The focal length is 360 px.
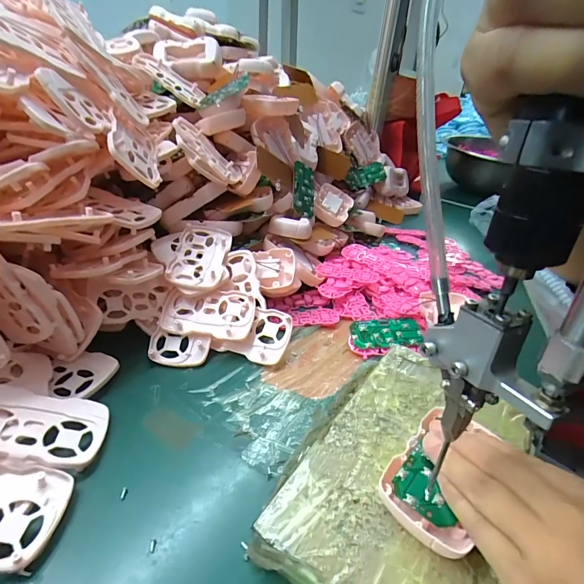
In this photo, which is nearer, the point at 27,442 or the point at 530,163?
the point at 530,163

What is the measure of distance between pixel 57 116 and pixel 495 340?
34.2 centimetres

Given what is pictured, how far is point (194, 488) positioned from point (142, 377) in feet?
0.382

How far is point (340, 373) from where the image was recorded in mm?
342

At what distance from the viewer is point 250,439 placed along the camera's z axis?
27.6cm

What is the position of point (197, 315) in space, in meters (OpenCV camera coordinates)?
(-0.093, 0.023, 0.358)

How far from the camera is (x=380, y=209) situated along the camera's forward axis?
68.5 cm

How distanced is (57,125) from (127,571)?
302 mm

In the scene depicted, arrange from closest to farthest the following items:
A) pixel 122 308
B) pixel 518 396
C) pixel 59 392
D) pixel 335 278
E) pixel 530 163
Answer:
1. pixel 530 163
2. pixel 518 396
3. pixel 59 392
4. pixel 122 308
5. pixel 335 278

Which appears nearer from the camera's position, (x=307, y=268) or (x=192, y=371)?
(x=192, y=371)

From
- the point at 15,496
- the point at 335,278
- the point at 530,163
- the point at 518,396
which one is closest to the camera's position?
the point at 530,163

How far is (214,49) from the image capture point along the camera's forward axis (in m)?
0.458

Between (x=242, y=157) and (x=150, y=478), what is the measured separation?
1.194 feet

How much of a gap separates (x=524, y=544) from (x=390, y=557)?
6.8 centimetres

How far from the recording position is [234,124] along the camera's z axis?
1.367 ft

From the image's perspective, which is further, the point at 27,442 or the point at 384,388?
the point at 384,388

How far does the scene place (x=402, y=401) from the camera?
284 millimetres

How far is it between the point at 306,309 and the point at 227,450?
193 mm

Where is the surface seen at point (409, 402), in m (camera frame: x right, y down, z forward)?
(0.092, 0.086, 0.285)

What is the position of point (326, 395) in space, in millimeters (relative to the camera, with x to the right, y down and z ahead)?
(30, 90, 318)

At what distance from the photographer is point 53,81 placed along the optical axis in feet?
0.920

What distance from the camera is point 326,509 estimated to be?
21.4 centimetres

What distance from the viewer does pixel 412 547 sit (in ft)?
0.653
